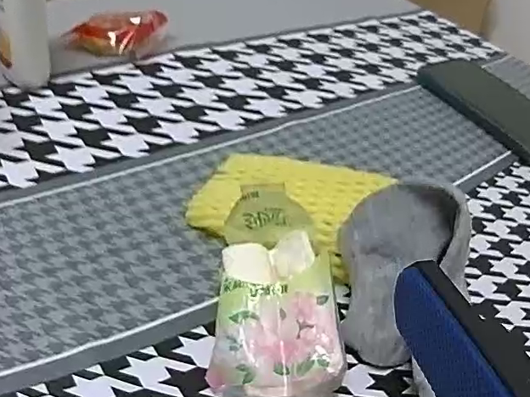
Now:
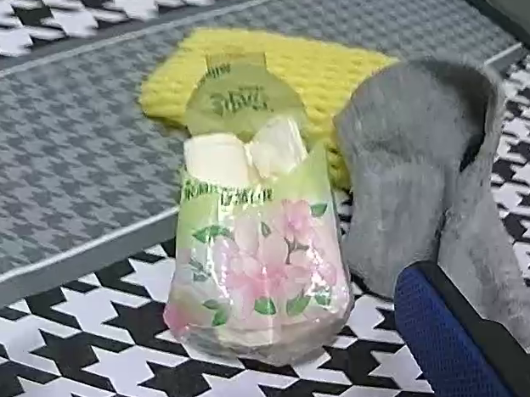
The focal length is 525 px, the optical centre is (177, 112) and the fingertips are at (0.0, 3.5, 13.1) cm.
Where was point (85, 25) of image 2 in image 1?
[138, 147]
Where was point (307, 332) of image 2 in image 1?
[312, 386]
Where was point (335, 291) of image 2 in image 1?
[333, 356]
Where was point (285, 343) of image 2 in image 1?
[296, 395]
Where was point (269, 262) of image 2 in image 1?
[284, 336]
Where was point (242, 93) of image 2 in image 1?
[267, 213]
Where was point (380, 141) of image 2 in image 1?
[373, 247]
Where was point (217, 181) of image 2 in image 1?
[248, 278]
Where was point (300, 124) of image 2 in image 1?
[310, 236]
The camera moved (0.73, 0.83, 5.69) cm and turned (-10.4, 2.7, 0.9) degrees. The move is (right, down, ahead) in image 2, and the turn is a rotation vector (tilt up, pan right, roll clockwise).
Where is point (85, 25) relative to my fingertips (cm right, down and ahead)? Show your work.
Match in image 1: (138, 147)
Lens distortion: small
Corrected for the turn = (138, 147) rotated by (10.4, -2.7, -0.9) degrees = (113, 52)
Parallax in x = 113 - 85 = 28 px
Pixels from centre = 113 - 177 = -64 px
Depth = (focal length × move right - pixels from centre × move ahead) / parallax = (525 × 0.73 - (-64) × 5.69) / 28 = (383.25 - (-364.16)) / 28 = 747.41 / 28 = 26.7 cm
Right of the camera ≈ -4.8 cm
Down from the camera ≈ -4.6 cm
Offset = (right, down, depth) - fingertips = (-4.8, -4.6, 26.7) - (0.0, 3.5, 13.1) = (-4.8, -8.1, 13.6) cm
Is that point where the fingertips would close? no
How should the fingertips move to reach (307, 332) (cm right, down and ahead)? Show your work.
Match in image 1: (312, 386)
Lens distortion: too large to triangulate
Estimated depth ≈ 12.7 cm
Right of the camera ≈ 3.4 cm
Down from the camera ≈ 5.8 cm
Offset = (right, down, depth) - fingertips = (3.4, 5.8, 12.7) - (0.0, 3.5, 13.1) = (3.4, 2.3, -0.4) cm
Is that point where the fingertips would close? no
